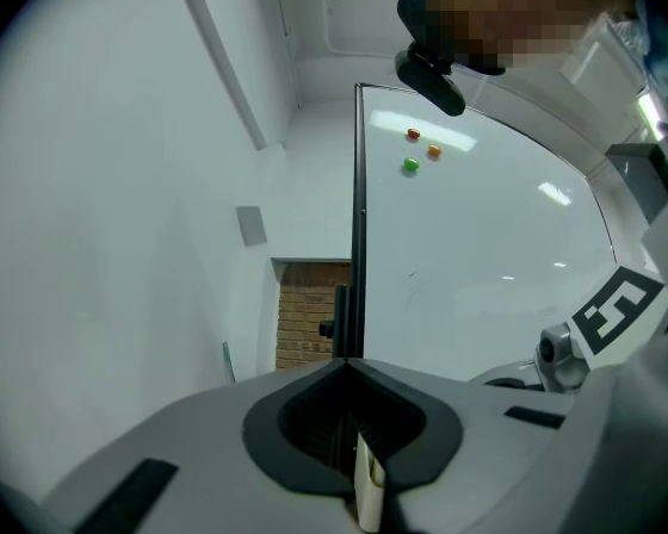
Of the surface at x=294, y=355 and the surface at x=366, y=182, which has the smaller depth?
The surface at x=366, y=182

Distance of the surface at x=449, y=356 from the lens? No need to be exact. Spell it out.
Twenty centimetres

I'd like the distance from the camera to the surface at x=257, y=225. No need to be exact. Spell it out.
Ninety-three centimetres

